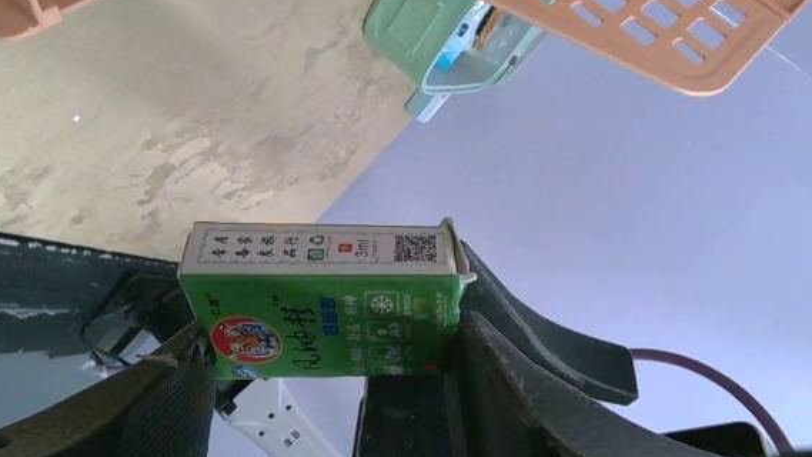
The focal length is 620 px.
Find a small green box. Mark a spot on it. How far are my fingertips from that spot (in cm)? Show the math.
Where the fingertips would meet: pixel (345, 319), depth ≈ 14.8 cm
Small green box: pixel (324, 299), depth ≈ 12.0 cm
Forward = object depth - fingertip depth = 12.0 - 14.8 = -2.8 cm
Right of the fingertips ≈ -0.3 cm
Down from the fingertips ≈ -0.9 cm
Distance = sqrt(forward^2 + right^2 + down^2) = sqrt((-2.8)^2 + (-0.3)^2 + (-0.9)^2) = 3.0 cm
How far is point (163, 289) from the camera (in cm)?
64.8
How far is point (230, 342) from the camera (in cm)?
12.9
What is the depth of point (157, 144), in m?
0.474
